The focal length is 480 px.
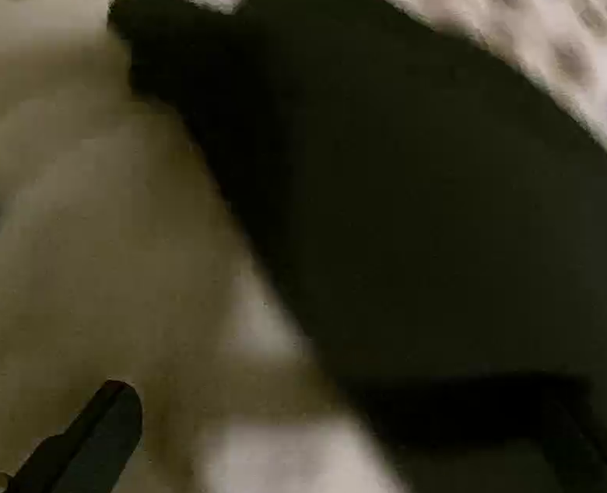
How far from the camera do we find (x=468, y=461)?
0.106 metres

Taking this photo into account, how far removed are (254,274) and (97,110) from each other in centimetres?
5.9

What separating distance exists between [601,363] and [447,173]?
66 mm

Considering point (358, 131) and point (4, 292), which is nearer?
point (4, 292)

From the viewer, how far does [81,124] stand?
0.110 meters

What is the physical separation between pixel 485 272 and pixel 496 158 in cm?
3.1

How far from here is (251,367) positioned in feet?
0.349

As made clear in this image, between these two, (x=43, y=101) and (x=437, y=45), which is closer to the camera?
(x=43, y=101)

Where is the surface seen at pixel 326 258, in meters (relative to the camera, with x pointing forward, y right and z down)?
(0.113, 0.005, 0.003)

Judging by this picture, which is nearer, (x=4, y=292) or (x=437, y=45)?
(x=4, y=292)

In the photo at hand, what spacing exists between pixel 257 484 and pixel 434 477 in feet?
0.144

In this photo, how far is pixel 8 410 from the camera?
9.2cm

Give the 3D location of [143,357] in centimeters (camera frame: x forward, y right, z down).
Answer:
(10.2, -3.7, 2.5)

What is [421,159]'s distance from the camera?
116 millimetres

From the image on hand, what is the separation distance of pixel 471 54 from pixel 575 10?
0.077 metres

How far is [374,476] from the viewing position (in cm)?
10.7

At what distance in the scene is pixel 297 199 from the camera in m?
0.115

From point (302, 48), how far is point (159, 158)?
4.9cm

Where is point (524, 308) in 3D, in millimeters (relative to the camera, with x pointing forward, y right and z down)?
(109, 55, 16)

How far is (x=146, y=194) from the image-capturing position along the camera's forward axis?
0.110 metres

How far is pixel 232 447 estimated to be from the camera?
0.102 metres
